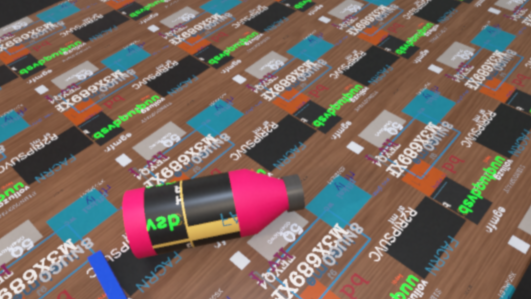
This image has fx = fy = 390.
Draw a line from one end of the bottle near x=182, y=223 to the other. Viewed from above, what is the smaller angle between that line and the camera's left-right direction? 12 degrees.
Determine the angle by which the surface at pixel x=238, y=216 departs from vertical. 36 degrees.
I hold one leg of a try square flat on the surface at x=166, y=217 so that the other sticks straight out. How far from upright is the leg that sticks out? 33 degrees.
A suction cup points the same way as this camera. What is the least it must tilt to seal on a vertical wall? 49 degrees.
